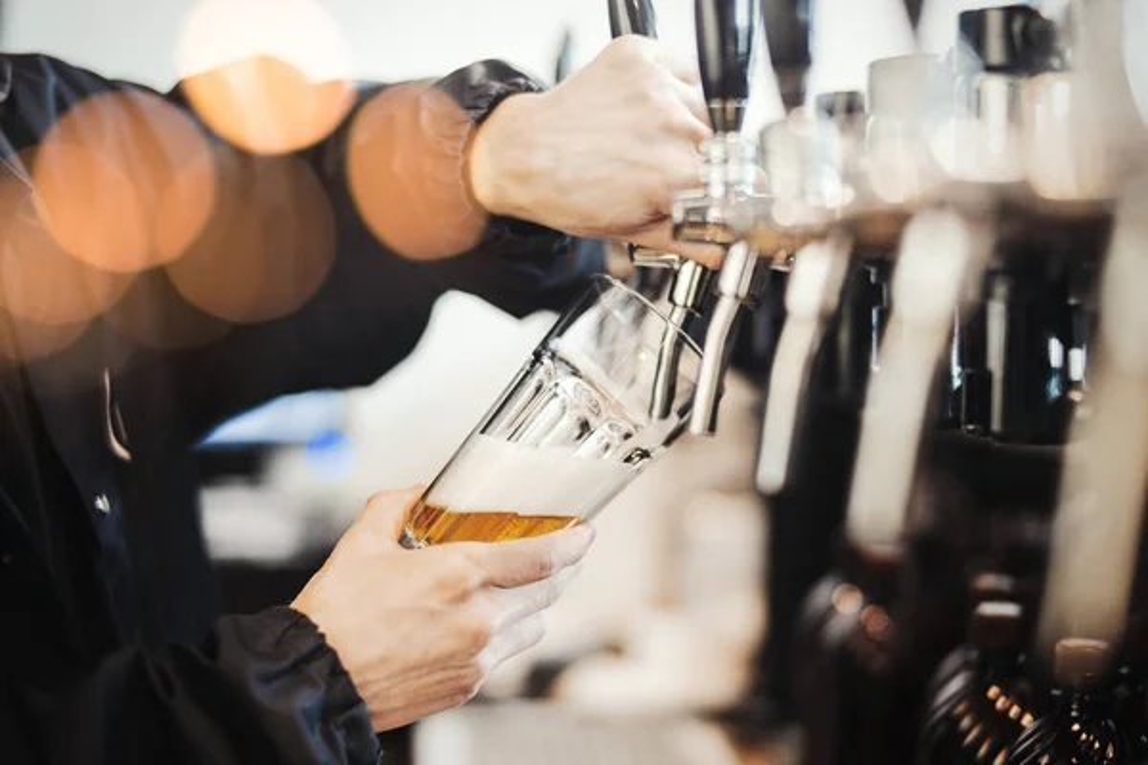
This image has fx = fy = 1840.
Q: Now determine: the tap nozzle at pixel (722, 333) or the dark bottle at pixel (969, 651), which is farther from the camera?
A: the dark bottle
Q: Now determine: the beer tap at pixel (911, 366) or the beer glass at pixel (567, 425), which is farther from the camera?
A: the beer glass
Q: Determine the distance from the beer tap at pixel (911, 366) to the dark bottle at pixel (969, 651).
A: 23.4 centimeters
